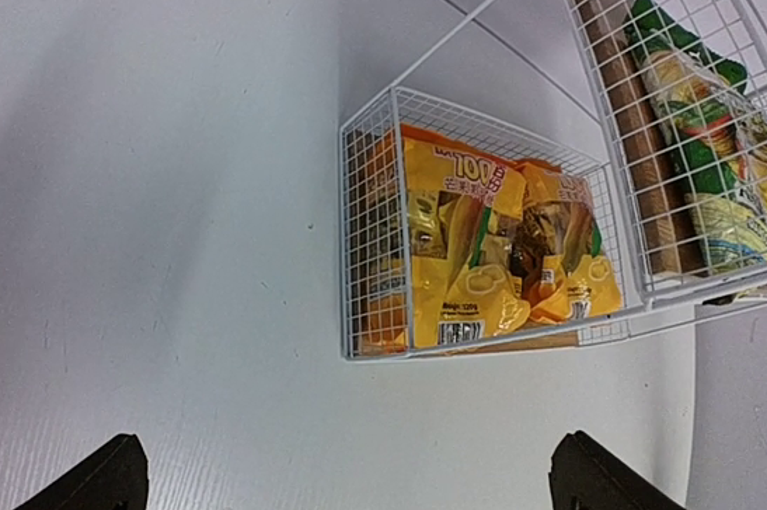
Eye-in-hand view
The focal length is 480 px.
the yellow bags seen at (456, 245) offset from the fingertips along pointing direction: 236 mm
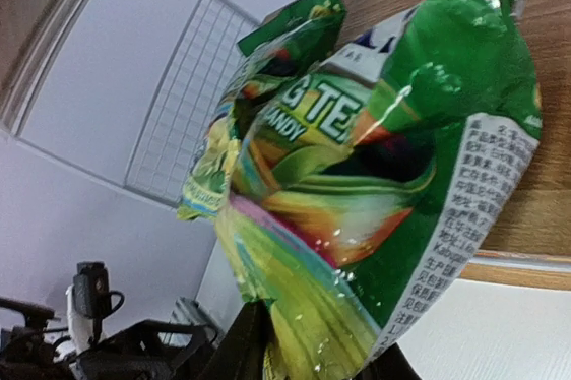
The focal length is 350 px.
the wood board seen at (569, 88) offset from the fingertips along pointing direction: 37 mm
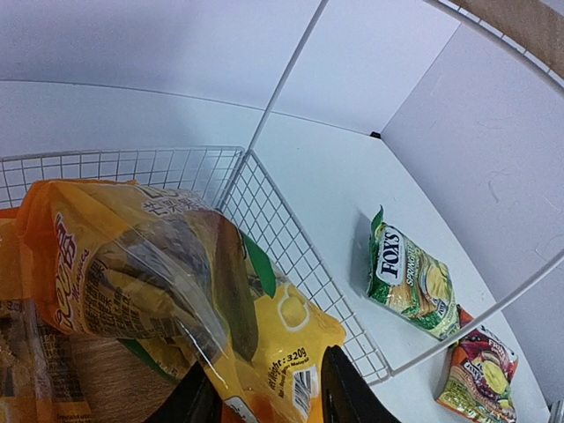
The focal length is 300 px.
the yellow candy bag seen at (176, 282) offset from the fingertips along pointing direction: 10 mm
